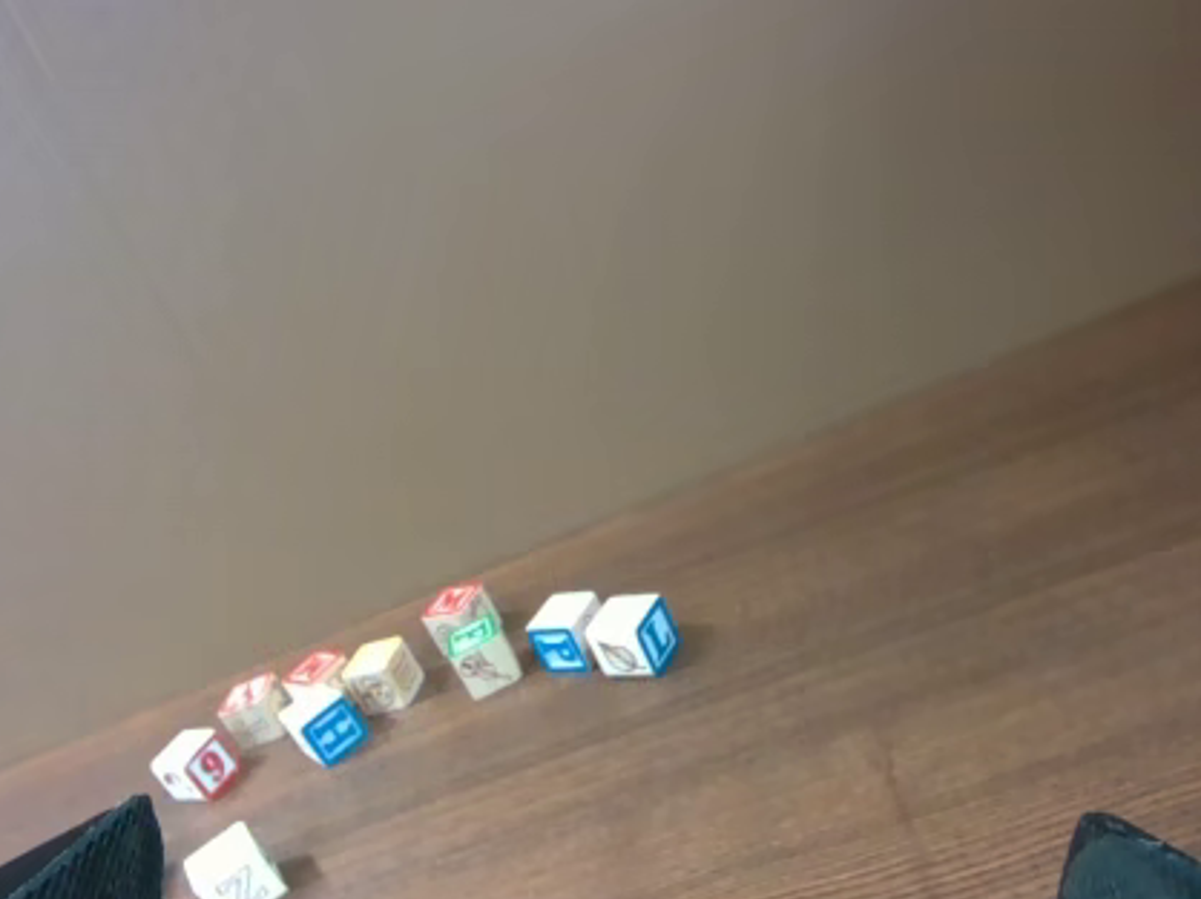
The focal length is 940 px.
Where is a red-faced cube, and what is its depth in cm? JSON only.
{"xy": [196, 765], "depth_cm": 52.3}
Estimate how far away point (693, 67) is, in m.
0.532
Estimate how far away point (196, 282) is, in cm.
56.1
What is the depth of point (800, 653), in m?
0.428
